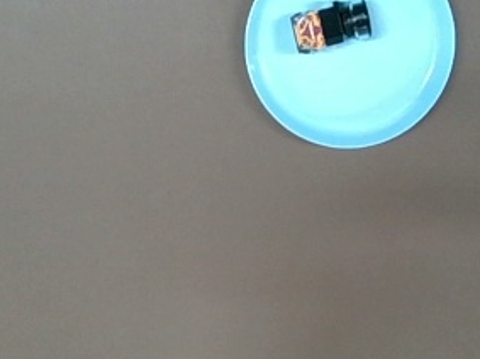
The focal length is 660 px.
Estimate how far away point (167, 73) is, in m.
0.61
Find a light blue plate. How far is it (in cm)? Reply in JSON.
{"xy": [355, 93], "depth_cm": 60.8}
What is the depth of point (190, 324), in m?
0.68
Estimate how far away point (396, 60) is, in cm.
59.8
